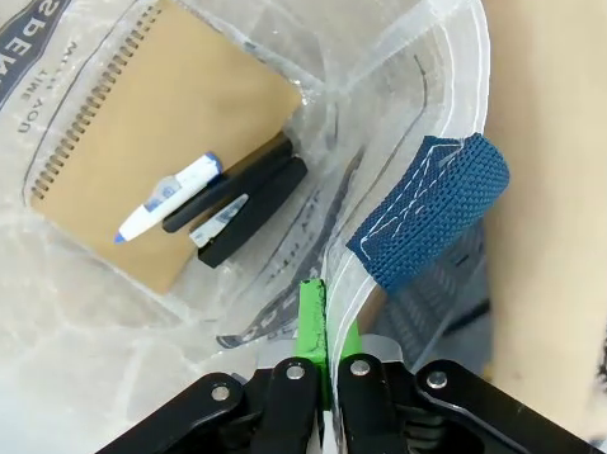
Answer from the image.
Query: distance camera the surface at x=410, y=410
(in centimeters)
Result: Close to 9.8 cm.
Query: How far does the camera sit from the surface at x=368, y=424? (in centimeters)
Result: Roughly 8.5 cm from the viewpoint.
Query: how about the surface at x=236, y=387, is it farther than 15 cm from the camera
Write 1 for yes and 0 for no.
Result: 0
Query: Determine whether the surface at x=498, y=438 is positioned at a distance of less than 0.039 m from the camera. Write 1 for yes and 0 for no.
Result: 0
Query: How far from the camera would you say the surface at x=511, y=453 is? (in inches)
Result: The camera is 3.0 in from the surface at x=511, y=453.
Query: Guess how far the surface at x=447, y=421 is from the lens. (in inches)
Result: Somewhere near 3.6 in.
